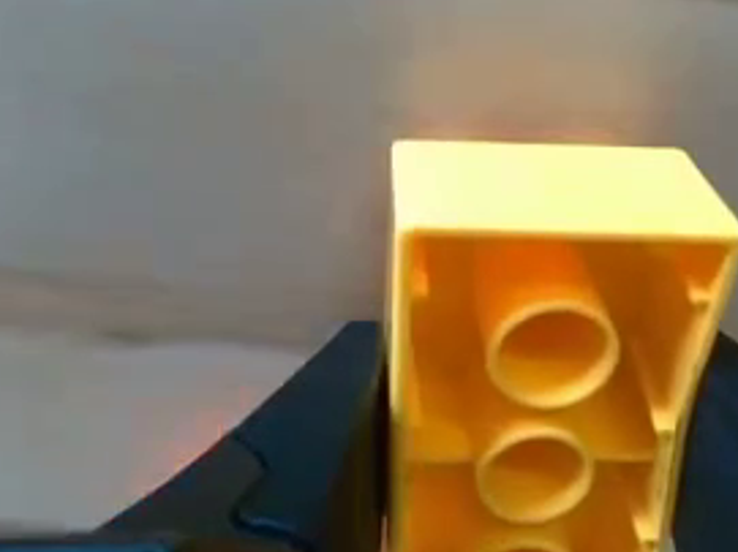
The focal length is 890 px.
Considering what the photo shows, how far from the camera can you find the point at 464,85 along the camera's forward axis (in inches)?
3.96

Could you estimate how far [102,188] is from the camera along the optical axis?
0.360ft

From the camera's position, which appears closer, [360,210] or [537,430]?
[537,430]

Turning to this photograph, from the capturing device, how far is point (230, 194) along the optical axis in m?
0.109

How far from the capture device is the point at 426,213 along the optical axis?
0.082m

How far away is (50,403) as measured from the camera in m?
0.126

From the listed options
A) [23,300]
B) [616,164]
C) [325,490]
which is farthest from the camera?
[23,300]

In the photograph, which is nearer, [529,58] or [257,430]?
[257,430]

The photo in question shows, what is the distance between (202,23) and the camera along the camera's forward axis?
99mm

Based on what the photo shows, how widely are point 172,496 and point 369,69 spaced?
54 millimetres

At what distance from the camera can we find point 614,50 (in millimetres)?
98

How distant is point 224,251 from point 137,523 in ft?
0.177

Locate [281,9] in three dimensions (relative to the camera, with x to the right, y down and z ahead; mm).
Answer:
(-10, -30, 97)

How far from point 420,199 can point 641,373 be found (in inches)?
1.18

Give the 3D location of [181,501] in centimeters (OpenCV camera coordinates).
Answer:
(-1.3, 1.6, 6.6)

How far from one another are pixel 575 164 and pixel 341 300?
37mm

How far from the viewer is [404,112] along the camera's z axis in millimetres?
103

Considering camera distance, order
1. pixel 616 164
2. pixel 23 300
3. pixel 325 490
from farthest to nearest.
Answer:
1. pixel 23 300
2. pixel 616 164
3. pixel 325 490

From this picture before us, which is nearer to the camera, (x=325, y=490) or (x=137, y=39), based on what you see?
(x=325, y=490)

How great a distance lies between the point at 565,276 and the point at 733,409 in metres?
0.019

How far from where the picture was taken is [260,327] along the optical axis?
0.118m

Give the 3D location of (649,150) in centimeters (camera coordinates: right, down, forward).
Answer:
(3.1, -1.4, 9.6)

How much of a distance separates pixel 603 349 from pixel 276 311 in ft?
0.156
